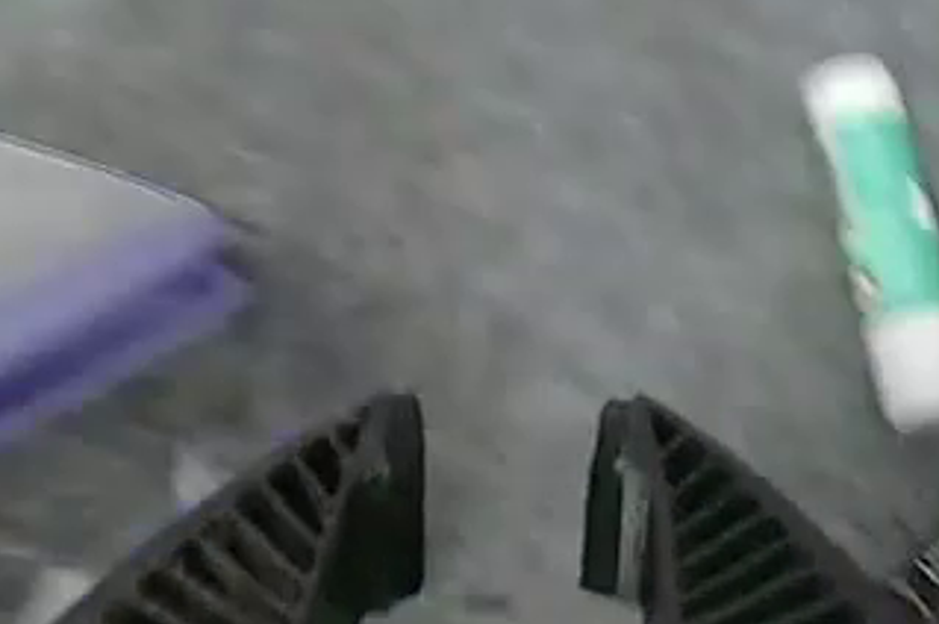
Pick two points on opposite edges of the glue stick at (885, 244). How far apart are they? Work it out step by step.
Physical size ≈ 1.9 cm
Edges: (847, 255), (938, 230)
Apparent size = √((938 − 847)² + (255 − 230)²) = 94 px
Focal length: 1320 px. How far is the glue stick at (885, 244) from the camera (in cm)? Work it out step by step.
Distance = focal length × physical size / apparent size = 1320 × 1.9 / 94 = 26.7 cm
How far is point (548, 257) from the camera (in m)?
0.29
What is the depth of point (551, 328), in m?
0.29
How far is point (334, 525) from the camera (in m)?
0.11
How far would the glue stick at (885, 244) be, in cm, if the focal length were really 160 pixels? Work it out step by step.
Distance = focal length × physical size / apparent size = 160 × 1.9 / 94 = 3.2 cm
